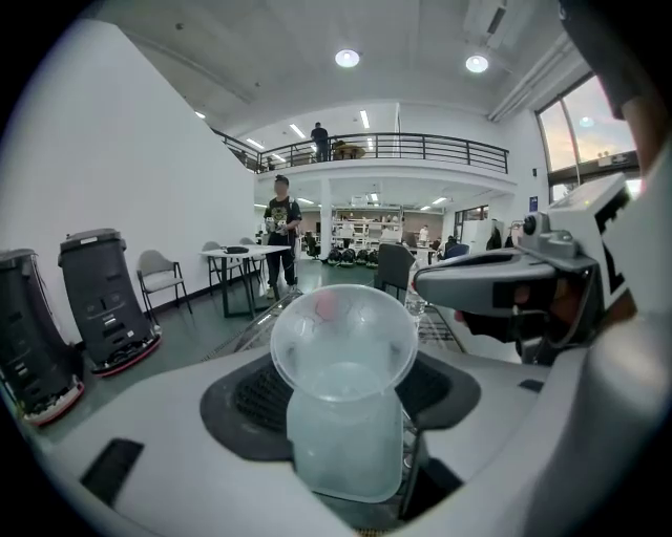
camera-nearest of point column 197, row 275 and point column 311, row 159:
Point column 197, row 275.
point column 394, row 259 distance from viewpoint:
1.41 m.
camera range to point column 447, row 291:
0.10 m.
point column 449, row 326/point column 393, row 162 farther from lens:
Point column 393, row 162.
